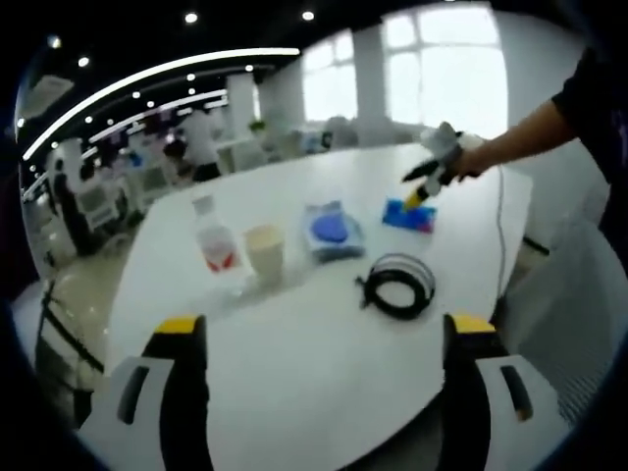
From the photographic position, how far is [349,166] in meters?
1.009

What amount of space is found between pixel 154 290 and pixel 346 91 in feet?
12.463

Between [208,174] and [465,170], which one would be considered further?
[208,174]

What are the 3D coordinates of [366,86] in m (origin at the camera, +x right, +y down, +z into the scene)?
(0.690, -2.227, 2.638)

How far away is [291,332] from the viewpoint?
264 mm

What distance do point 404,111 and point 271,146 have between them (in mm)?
2032

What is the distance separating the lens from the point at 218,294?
323 millimetres

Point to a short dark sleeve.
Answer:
(595, 80)

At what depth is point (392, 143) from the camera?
1794 millimetres

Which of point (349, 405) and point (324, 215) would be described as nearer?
point (349, 405)

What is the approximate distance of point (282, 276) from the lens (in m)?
0.359

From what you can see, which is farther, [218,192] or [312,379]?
[218,192]

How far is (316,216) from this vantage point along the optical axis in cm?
52.5

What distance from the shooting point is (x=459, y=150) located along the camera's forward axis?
32.4 centimetres

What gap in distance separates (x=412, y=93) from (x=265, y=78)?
4880 millimetres

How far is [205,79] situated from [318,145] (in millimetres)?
4412

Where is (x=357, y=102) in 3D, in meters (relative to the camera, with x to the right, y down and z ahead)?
(0.579, -2.076, 2.912)

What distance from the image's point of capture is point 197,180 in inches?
92.54
